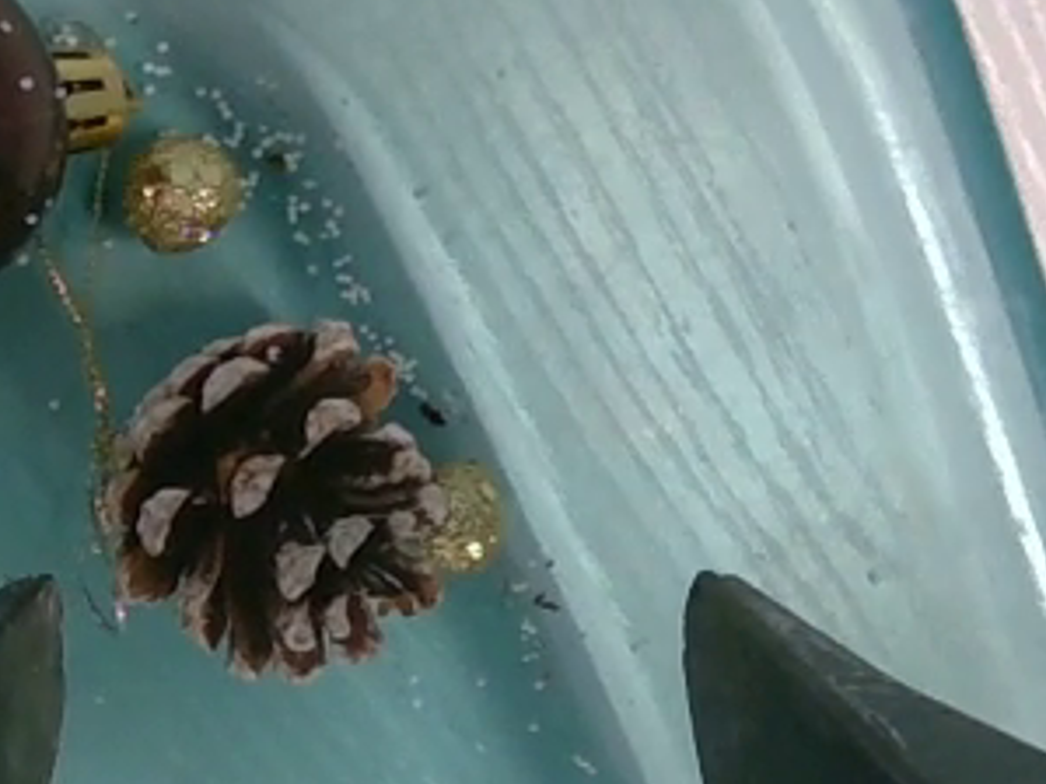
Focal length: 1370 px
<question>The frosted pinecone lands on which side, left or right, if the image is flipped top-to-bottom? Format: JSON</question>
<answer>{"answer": "left"}</answer>
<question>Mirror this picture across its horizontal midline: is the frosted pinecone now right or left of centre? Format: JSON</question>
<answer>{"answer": "left"}</answer>
